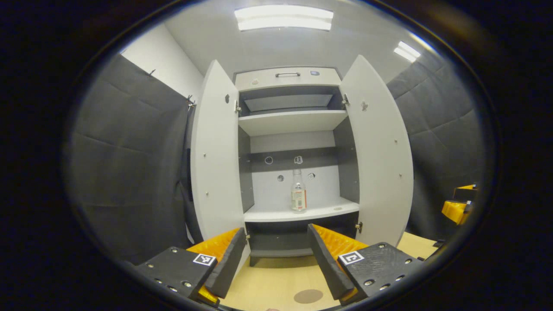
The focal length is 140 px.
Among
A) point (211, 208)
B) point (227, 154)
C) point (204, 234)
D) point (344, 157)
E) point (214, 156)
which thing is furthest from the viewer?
point (344, 157)

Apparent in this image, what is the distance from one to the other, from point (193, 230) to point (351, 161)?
4.309 feet

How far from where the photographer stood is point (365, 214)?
40.9 centimetres

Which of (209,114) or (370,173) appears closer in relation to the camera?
(209,114)

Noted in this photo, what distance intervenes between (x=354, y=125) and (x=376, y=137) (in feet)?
0.549

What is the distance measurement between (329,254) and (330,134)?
0.802 meters

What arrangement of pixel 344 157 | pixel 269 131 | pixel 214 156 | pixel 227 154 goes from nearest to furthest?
pixel 214 156, pixel 227 154, pixel 344 157, pixel 269 131

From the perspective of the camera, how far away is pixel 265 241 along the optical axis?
0.579 meters

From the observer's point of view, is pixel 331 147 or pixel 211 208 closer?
pixel 211 208

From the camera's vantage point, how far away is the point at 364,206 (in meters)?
0.420

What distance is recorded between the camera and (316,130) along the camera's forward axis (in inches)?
30.73

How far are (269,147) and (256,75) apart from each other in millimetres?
467

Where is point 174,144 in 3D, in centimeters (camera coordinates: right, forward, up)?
(-91.2, 98.8, 12.6)

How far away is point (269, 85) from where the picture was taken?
56.5cm

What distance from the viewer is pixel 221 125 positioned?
0.394 meters

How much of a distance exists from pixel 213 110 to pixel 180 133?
3.460 feet

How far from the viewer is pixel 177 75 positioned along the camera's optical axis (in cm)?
129.5

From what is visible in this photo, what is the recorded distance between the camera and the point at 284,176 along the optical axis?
77.6 centimetres

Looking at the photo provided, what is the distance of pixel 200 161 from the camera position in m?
0.277

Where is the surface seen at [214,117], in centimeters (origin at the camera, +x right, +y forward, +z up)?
(-17.7, 34.8, 12.7)

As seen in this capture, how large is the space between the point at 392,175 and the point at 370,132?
0.181 m

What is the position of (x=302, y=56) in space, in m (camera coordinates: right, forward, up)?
(0.449, 1.792, 2.028)

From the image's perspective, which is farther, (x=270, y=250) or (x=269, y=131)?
(x=269, y=131)
